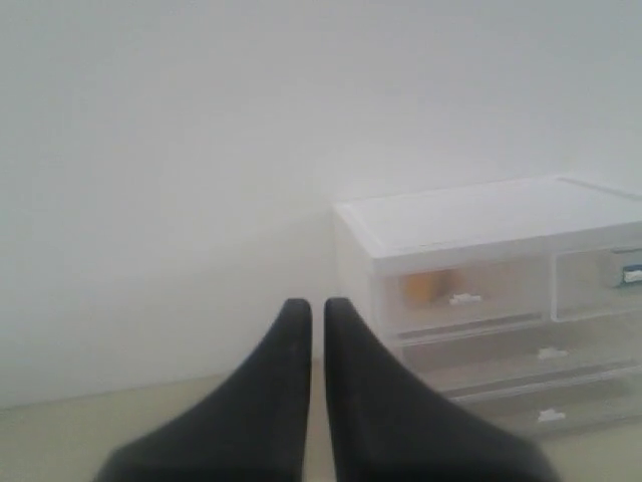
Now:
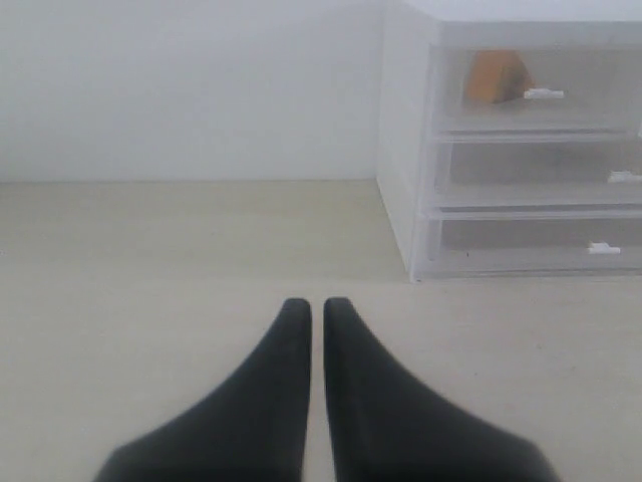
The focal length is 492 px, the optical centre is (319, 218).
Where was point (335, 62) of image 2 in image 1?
[296, 260]
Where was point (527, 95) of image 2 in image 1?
[452, 302]
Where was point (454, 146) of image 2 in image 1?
[404, 346]
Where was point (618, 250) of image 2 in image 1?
[562, 415]
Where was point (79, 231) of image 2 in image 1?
[69, 458]
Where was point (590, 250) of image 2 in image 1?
[538, 419]
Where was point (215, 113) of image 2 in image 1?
[193, 317]
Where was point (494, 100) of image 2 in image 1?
[428, 306]
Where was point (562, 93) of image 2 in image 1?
[479, 298]
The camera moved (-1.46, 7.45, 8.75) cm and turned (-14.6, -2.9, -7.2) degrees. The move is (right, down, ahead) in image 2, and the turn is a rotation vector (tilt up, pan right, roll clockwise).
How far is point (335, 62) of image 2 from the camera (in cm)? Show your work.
Match in image 1: (296, 260)
Lens distortion: small
With the camera's turn undone = (296, 260) rotated by (14.6, 2.9, 7.2) degrees = (324, 132)
Shift in y = 132 - 62 = 70 px
Pixels from centre = 132 - 218 = -86 px
Depth = (focal length × move down - pixels from centre × move ahead) / shift = (492 × 7.45 - (-86) × 8.75) / 70 = (3665.4 - (-752.5)) / 70 = 4417.9 / 70 = 63.1 cm
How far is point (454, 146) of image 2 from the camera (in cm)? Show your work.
Match in image 1: (404, 346)
Lens distortion: small
With the camera's turn undone = (404, 346) rotated by (14.6, 2.9, 7.2) degrees = (418, 230)
Shift in y = 230 - 146 = 84 px
Pixels from centre = 230 - 218 = 12 px
Depth = (focal length × move down - pixels from centre × move ahead) / shift = (492 × 7.45 - 12 × 8.75) / 84 = (3665.4 - 105) / 84 = 3560.4 / 84 = 42.4 cm
